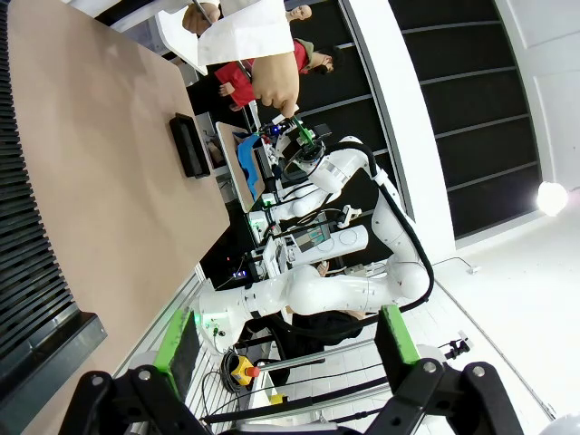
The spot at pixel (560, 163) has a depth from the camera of 13.3 ft.
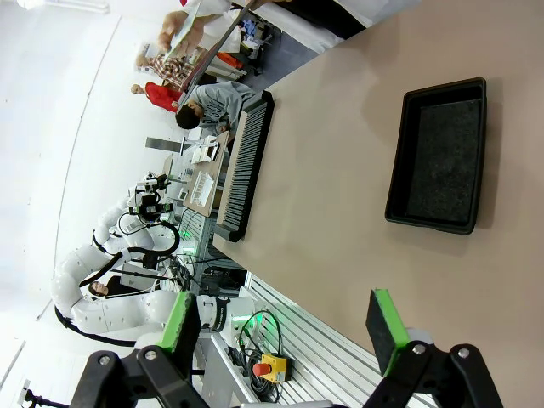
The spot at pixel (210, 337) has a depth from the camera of 4.2 ft.
